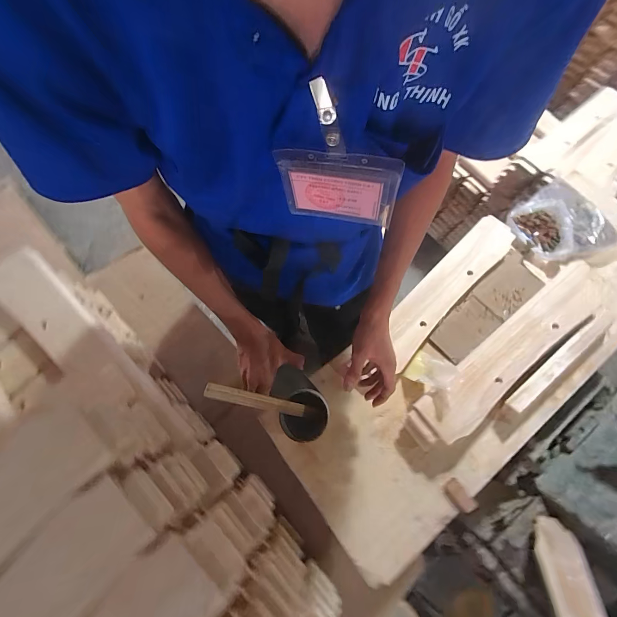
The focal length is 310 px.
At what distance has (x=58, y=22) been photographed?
0.552ft

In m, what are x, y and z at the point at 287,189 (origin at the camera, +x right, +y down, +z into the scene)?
(-0.019, -0.107, 0.285)

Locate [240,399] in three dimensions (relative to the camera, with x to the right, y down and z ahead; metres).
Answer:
(-0.107, 0.143, 0.494)

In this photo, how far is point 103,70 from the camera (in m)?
0.193

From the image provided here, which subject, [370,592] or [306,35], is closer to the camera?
[306,35]

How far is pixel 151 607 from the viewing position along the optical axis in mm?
277

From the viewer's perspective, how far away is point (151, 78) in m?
0.199

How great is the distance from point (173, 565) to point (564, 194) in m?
0.978

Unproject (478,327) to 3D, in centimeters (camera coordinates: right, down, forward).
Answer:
(35.0, 4.0, 64.9)

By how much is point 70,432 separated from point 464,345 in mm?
652

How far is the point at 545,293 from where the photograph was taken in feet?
1.998

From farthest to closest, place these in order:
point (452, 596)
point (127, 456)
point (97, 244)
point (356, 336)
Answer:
point (97, 244), point (452, 596), point (356, 336), point (127, 456)

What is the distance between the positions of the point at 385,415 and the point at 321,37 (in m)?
0.560

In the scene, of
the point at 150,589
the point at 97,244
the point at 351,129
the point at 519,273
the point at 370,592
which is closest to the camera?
the point at 351,129

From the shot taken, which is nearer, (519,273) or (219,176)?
(219,176)

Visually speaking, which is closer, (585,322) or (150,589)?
(150,589)

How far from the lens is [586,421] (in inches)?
26.91

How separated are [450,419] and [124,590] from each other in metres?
0.476

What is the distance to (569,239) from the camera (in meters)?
0.670

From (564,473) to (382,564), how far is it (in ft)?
1.403

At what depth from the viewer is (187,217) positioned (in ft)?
1.417

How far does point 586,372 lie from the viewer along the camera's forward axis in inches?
24.41
